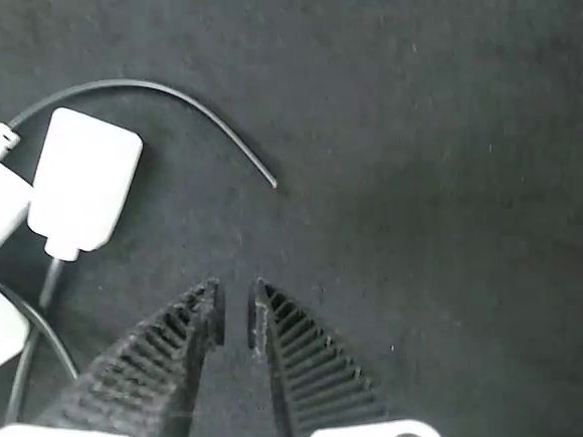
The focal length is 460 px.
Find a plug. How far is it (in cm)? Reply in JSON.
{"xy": [87, 161], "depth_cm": 16.9}
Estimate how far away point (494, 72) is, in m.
0.181
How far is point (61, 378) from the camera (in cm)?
19.5
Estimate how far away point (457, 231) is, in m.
0.185
